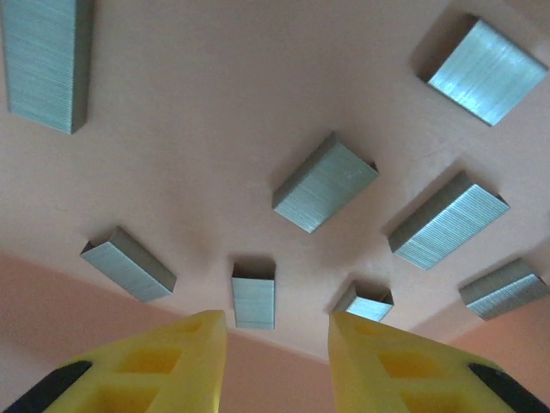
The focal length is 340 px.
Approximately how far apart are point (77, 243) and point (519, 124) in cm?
11.6

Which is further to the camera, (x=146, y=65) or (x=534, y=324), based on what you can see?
(x=534, y=324)

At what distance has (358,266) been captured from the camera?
3.84 inches

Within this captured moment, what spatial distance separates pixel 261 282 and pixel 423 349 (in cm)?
4.6

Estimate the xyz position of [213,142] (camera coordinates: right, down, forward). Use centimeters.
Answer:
(-1.3, -1.4, 7.6)

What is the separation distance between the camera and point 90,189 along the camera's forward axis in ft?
0.283

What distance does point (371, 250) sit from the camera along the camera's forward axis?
0.307 feet

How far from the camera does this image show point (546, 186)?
79 millimetres

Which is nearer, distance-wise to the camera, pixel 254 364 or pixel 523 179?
pixel 523 179

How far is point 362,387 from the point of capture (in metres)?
0.062

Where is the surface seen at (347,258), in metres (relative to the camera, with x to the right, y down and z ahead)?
(0.021, 0.015, 0.096)

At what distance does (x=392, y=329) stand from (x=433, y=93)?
52 mm

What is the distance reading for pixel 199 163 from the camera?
0.260 ft

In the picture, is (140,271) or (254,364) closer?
(140,271)

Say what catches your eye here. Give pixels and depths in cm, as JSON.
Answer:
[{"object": "staples", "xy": [326, 182], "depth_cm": 7.6}]

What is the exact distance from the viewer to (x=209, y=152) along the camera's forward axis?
0.077 m

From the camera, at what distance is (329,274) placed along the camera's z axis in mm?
101

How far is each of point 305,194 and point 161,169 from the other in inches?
1.37
